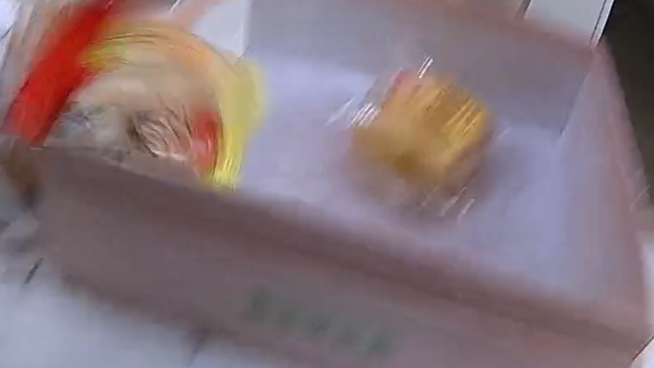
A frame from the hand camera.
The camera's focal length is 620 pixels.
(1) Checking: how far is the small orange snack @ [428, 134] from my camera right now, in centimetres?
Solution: 25.6 centimetres
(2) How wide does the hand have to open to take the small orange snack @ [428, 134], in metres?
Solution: 0.055 metres
